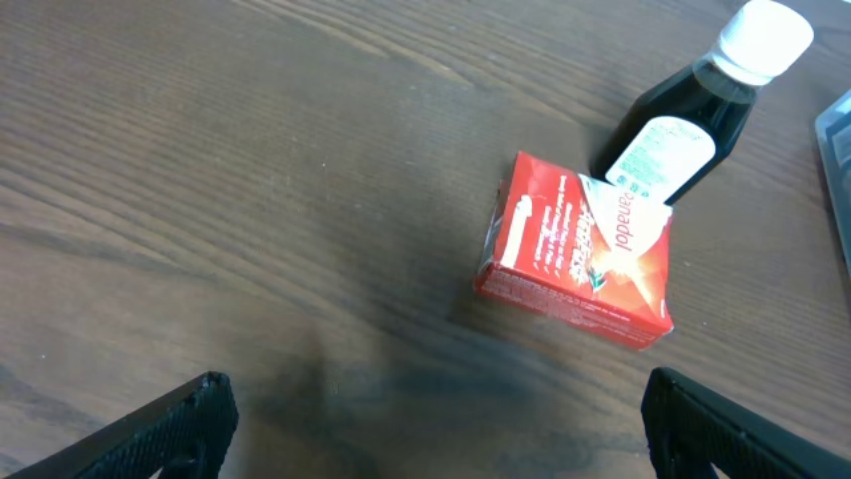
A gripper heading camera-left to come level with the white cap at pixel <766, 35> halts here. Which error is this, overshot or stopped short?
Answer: Overshot
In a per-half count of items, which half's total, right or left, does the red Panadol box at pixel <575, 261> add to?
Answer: Right
